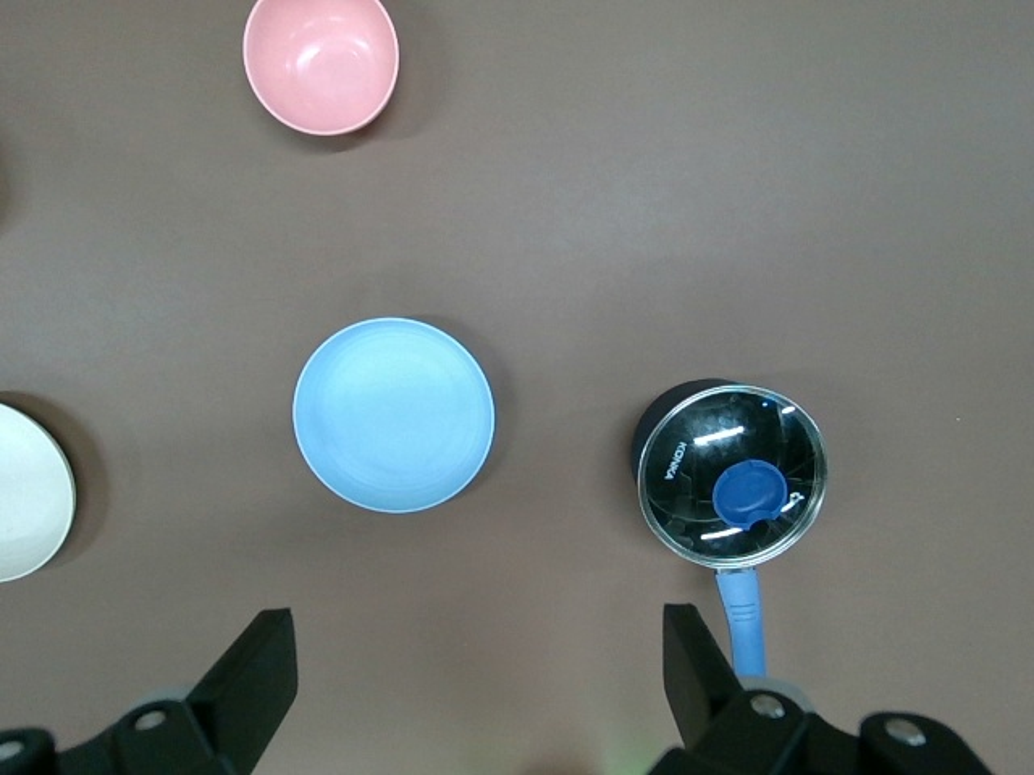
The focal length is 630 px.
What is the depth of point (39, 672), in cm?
69.5
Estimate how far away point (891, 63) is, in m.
0.581
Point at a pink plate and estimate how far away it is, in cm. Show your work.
Pixel: (320, 57)
Endpoints: (246, 67), (398, 67)
Apparent span = 398 − 246 = 152 px
Real span ≈ 13.6 cm
Depth = focal length × real span ÷ apparent span = 630 × 13.6 ÷ 152 = 56.4 cm
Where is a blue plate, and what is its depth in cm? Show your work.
Pixel: (393, 399)
Endpoints: (294, 415), (493, 415)
Apparent span = 493 − 294 = 199 px
Real span ≈ 19.7 cm
Depth = focal length × real span ÷ apparent span = 630 × 19.7 ÷ 199 = 62.4 cm
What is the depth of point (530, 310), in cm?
62.6
